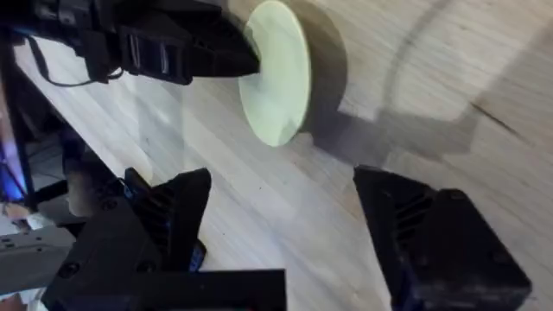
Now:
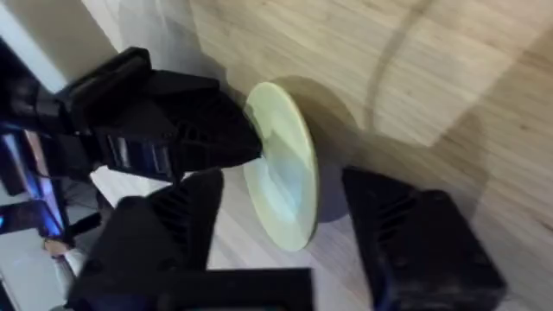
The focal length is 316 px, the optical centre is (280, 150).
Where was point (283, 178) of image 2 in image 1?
[277, 87]
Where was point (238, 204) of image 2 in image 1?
[229, 128]
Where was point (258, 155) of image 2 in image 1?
[257, 71]
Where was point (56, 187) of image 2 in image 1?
[21, 150]
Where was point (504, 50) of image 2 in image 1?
out of view
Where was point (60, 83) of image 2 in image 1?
out of view
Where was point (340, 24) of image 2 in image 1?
out of view
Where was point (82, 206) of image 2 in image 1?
[44, 175]
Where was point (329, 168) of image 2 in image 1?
[315, 81]
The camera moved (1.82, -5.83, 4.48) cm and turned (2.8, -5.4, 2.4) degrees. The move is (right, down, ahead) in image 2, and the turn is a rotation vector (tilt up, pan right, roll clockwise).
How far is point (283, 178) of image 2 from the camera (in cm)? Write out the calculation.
Match in image 1: (277, 87)
Lens distortion: small
Corrected for the turn = (277, 87) rotated by (-2.8, 5.4, -2.4) degrees = (304, 102)
Disparity in y = 102 − 178 = -76 px
Pixels from centre = 102 − 150 = -48 px
Depth = (focal length × move down − pixels from centre × move ahead) ÷ disparity = (316 × (-5.83) − (-48) × 4.48) ÷ (-76) = (-1842.28 − (-215.04)) ÷ (-76) = -1627.24 ÷ (-76) = 21.4 cm
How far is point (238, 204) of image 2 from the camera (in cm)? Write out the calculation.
Match in image 1: (229, 128)
Lens distortion: small
Corrected for the turn = (229, 128) rotated by (-2.8, 5.4, -2.4) degrees = (259, 145)
Disparity in y = 145 − 204 = -59 px
Pixels from centre = 145 − 150 = -5 px
Depth = (focal length × move down − pixels from centre × move ahead) ÷ disparity = (316 × (-5.83) − (-5) × 4.48) ÷ (-59) = (-1842.28 − (-22.4)) ÷ (-59) = -1819.88 ÷ (-59) = 30.8 cm
